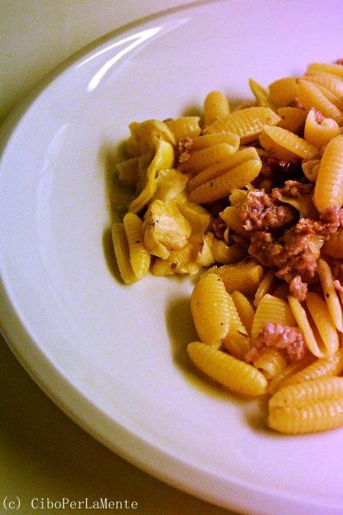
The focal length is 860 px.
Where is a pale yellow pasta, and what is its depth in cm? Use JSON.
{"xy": [227, 369], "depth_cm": 28.1}
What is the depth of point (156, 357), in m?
0.290
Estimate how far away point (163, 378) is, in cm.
28.3
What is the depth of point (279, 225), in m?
0.320
